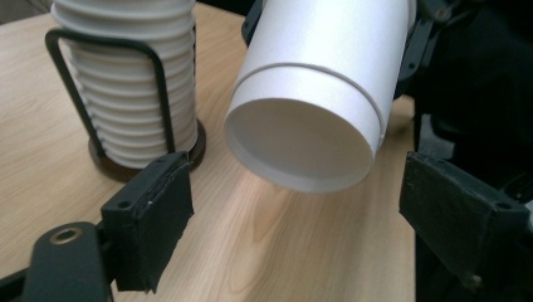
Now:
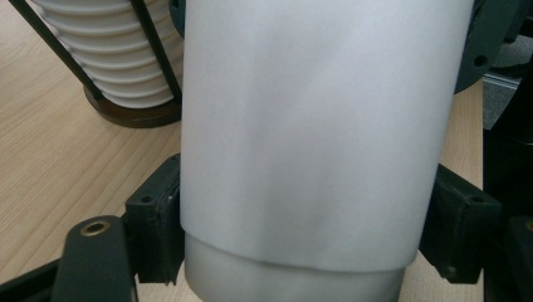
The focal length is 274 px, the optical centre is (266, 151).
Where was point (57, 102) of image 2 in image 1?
[58, 154]
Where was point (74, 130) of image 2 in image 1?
[72, 181]
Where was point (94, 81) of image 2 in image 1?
[103, 141]
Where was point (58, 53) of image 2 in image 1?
[82, 118]
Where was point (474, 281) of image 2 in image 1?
on the gripper
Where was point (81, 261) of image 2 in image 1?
on the gripper
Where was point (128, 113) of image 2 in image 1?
[126, 171]
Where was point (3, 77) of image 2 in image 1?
[10, 127]
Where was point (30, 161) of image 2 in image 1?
[25, 206]
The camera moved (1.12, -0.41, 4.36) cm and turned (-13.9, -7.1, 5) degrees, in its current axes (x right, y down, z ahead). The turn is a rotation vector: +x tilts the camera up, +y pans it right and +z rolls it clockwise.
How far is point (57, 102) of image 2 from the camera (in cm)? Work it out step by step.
In image 1: (58, 154)
Lens distortion: small
Without the rotation = (58, 154) rotated by (13.9, 7.1, -5) degrees = (102, 105)
Disparity in x = 102 - 57 = 45 px
Pixels from centre = 102 - 266 = -164 px
Depth = (focal length × move right - pixels from centre × move ahead) / disparity = (274 × 1.12 - (-164) × 4.36) / 45 = (306.88 - (-715.04)) / 45 = 1021.92 / 45 = 22.7 cm
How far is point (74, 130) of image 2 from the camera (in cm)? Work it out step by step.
In image 1: (72, 181)
Lens distortion: small
Without the rotation = (72, 181) rotated by (13.9, 7.1, -5) degrees = (120, 129)
Disparity in x = 120 - 74 = 46 px
Pixels from centre = 120 - 266 = -146 px
Depth = (focal length × move right - pixels from centre × move ahead) / disparity = (274 × 1.12 - (-146) × 4.36) / 46 = (306.88 - (-636.56)) / 46 = 943.44 / 46 = 20.5 cm
